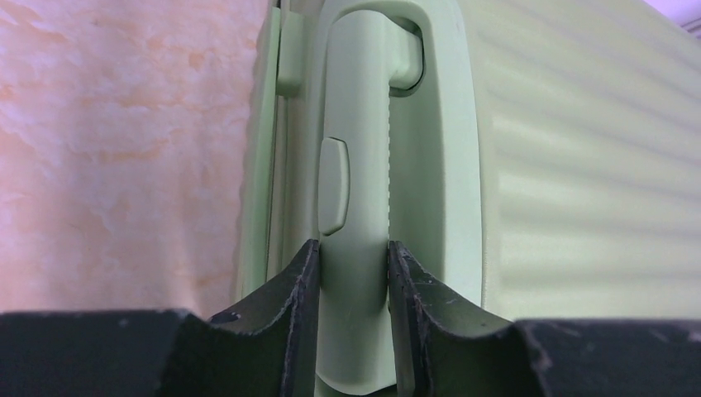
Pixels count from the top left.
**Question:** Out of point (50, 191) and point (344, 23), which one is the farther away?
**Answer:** point (50, 191)

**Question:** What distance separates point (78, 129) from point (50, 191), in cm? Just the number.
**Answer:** 5.7

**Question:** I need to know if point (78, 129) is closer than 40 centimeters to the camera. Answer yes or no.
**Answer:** Yes

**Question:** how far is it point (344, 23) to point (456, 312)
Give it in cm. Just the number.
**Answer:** 12.3

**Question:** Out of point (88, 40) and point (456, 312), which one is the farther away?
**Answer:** point (88, 40)

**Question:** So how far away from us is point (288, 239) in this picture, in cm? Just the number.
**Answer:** 15.9

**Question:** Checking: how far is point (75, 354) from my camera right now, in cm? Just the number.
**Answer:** 3.1

